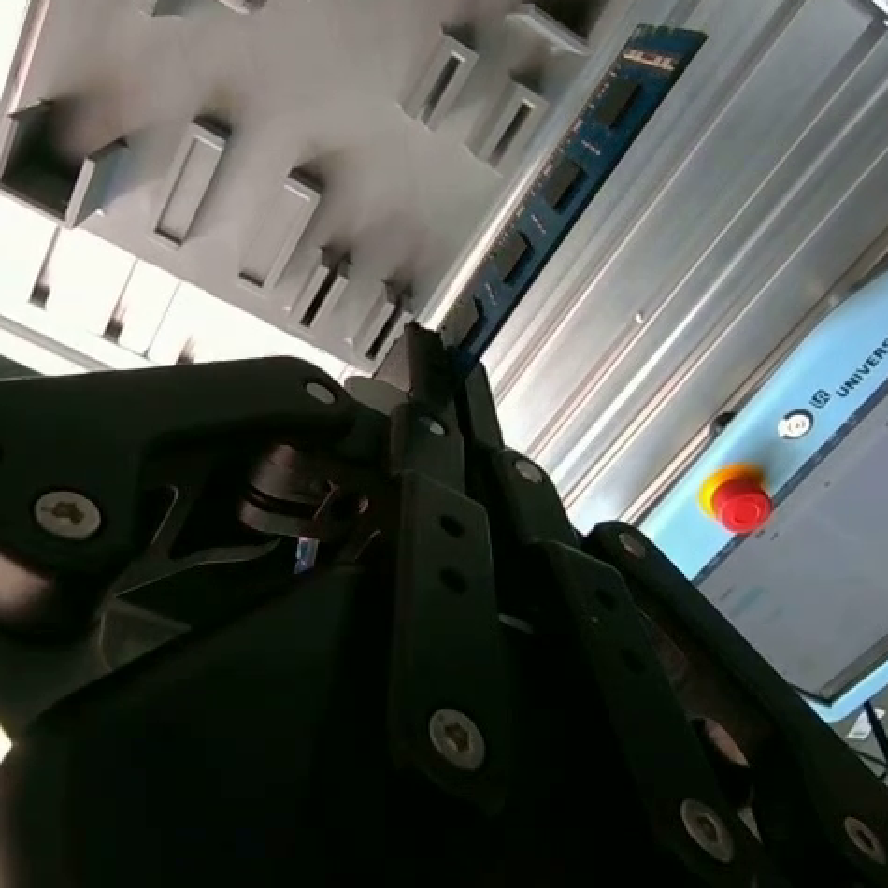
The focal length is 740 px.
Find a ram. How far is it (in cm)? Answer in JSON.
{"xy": [582, 148], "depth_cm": 14.4}
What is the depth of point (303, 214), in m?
0.341
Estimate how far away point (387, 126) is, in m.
0.332
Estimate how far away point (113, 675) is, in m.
0.066
